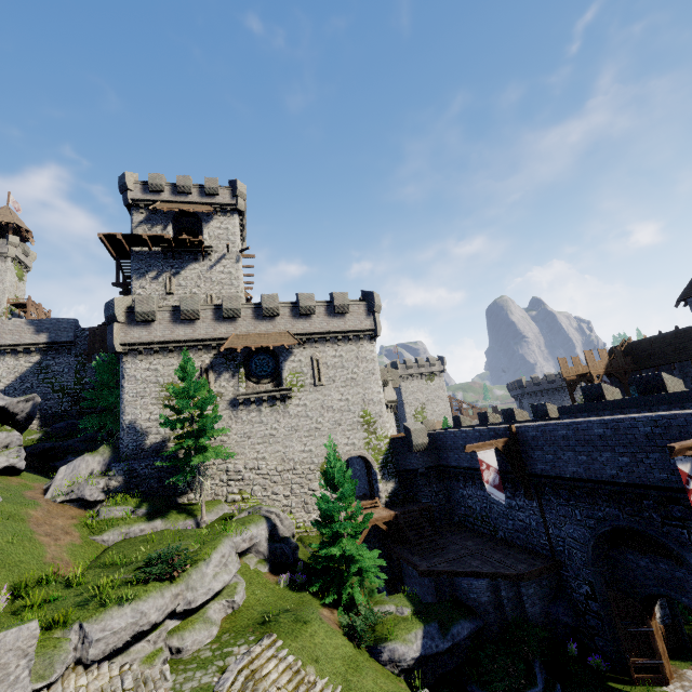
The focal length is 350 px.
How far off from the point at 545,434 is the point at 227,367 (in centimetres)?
2147

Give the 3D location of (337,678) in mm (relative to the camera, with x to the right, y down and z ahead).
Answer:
(-298, 12229, 12727)

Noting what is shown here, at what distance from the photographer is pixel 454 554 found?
822 inches

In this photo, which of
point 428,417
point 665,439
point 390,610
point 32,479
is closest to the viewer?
point 665,439

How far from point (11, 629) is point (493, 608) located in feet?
63.1

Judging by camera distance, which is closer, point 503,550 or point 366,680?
point 366,680

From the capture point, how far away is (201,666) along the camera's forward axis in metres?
12.2

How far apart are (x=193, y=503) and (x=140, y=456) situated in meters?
4.97

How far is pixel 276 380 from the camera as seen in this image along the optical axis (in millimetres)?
27672

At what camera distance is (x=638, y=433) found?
13617 millimetres

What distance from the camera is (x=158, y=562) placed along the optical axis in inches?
570

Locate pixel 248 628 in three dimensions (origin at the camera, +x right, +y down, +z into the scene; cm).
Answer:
(-400, 1156, 1415)

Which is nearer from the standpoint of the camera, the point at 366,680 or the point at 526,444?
the point at 366,680

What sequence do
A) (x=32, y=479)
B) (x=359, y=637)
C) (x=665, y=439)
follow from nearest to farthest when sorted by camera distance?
(x=665, y=439) < (x=359, y=637) < (x=32, y=479)

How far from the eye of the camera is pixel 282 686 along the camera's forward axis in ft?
38.7

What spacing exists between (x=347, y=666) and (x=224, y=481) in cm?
1391

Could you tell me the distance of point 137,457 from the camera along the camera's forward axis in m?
23.4

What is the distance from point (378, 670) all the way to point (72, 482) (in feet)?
67.4

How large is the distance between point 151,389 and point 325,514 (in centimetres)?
1552

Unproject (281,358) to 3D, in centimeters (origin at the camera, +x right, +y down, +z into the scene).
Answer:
(-518, 100, 2784)

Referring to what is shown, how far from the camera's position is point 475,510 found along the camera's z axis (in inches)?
966

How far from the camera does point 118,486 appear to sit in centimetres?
2181
